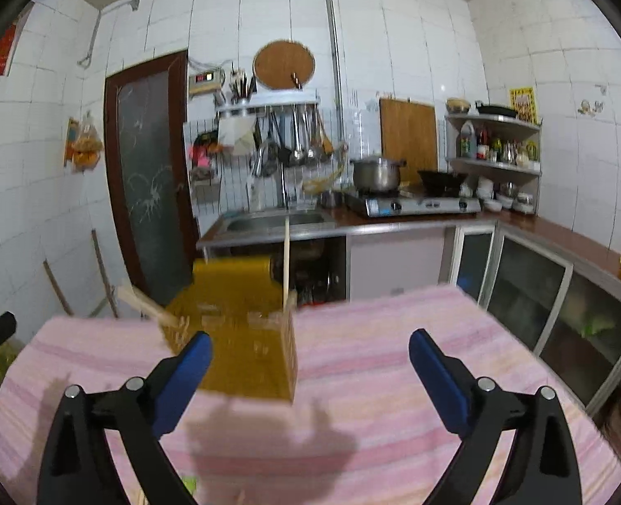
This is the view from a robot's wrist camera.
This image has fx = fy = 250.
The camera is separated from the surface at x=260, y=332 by 24.1 cm.
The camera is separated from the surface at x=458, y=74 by 135.8 cm.
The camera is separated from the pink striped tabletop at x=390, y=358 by 33.8 cm.
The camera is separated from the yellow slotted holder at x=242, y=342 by 24.7 cm.
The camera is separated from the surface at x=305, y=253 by 113.1 cm.
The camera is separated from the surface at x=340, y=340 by 38.6 cm.
